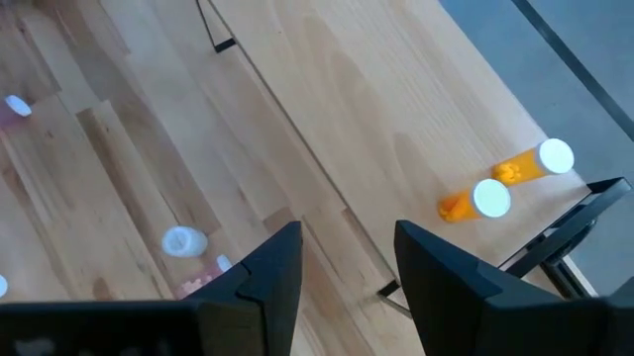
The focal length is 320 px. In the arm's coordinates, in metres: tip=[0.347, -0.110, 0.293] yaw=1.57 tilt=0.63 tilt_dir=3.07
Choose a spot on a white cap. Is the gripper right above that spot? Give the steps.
White cap: at (489, 193)
Where the gripper would land: (317, 258)
Offset right in the image ≈ 0.108 m
Offset up in the image ≈ 0.038 m
Image right, in the arm's axes = (cos(yaw), sin(yaw)) = (cos(1.57), sin(1.57)) = (0.001, 1.000)
Image up, in the arm's axes = (-sin(yaw), cos(yaw)) = (-1.000, 0.001)
Move = offset right · image right + offset up · image up = 0.108 · (0.001, 1.000) + 0.038 · (-1.000, 0.001) = (-0.038, 0.108) m
Goal = tip + move = (0.347, -0.110) + (-0.038, 0.108) = (0.309, -0.002) m
Length of the move = √((-0.038)² + 0.108²) = 0.114 m
Lined up (within 0.02 m)? 0.114 ≥ 0.02, so no
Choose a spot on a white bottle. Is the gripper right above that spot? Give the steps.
White bottle: at (185, 242)
Where the gripper would land: (317, 258)
Offset right in the image ≈ -0.142 m
Offset up in the image ≈ 0.013 m
Image right, in the arm's axes = (cos(yaw), sin(yaw)) = (cos(1.57), sin(1.57)) = (0.001, 1.000)
Image up, in the arm's axes = (-sin(yaw), cos(yaw)) = (-1.000, 0.001)
Move = offset right · image right + offset up · image up = -0.142 · (0.001, 1.000) + 0.013 · (-1.000, 0.001) = (-0.013, -0.142) m
Goal = tip + move = (0.347, -0.110) + (-0.013, -0.142) = (0.334, -0.252) m
Length of the move = √((-0.013)² + (-0.142)²) = 0.143 m
Lined up (within 0.02 m)? 0.143 ≥ 0.02, so no
